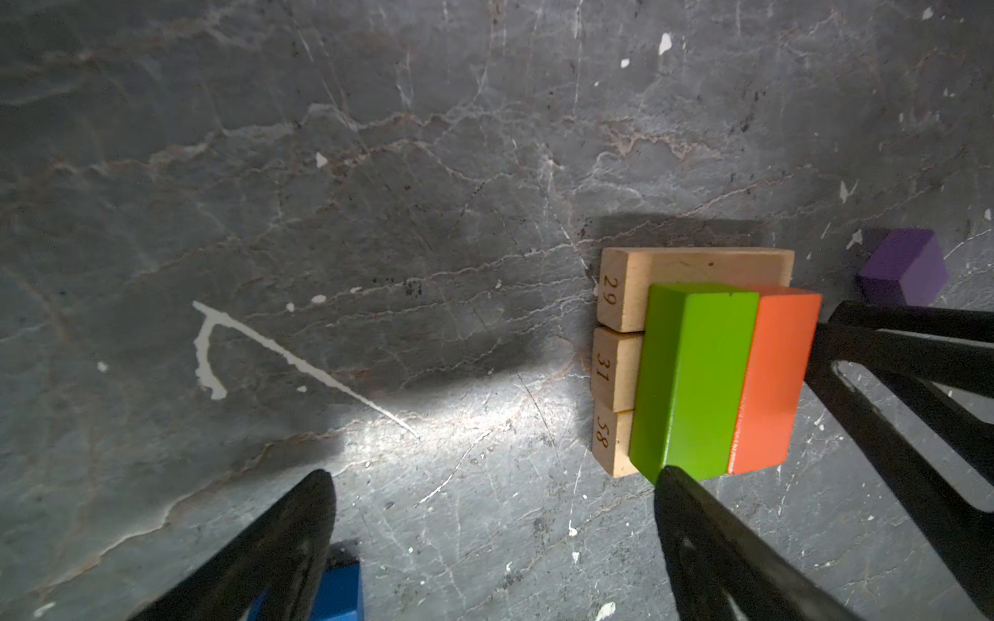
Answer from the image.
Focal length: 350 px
What's the horizontal direction, as seen in this image, that the purple cube at column 902, row 277 should be moved to line up with the gripper? -> Left.
What horizontal direction, left or right, takes the purple cube at column 902, row 277 to the green slab at column 699, row 315 in this picture? -> Left.
Assuming the gripper stays put, which way should the orange bar at column 788, row 307 be moved to align with it? Answer left or right. -> Left.
